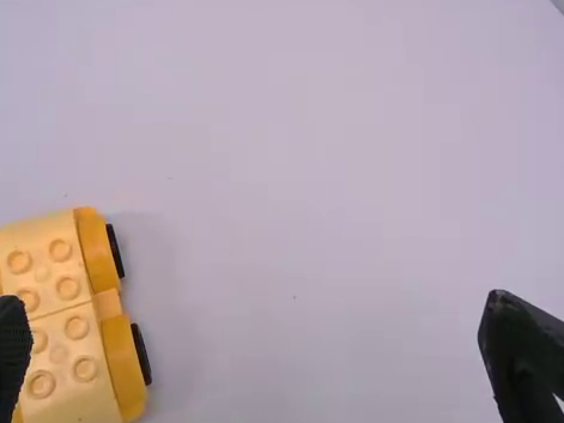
> For the yellow car seen at column 88, row 376 to come late in a sideways sweep across the picture, which side should the sweep start on, right or left?
right
> To push the yellow car seen at column 88, row 376 toward the gripper, which side of it should your hand go on, left or right, as seen from the camera?
left
